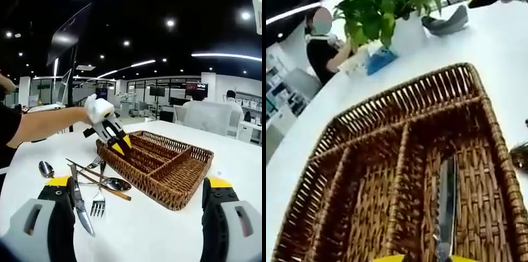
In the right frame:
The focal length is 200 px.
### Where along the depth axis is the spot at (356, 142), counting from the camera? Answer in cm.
23.5 centimetres.

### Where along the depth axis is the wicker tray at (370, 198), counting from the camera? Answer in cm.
21.2 centimetres.

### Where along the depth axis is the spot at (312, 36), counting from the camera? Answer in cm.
124.5 centimetres.

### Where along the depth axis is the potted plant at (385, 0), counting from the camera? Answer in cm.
48.1 centimetres.

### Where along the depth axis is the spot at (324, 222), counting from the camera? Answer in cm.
17.0 centimetres.

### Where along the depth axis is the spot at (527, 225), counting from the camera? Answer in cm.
7.5 centimetres.

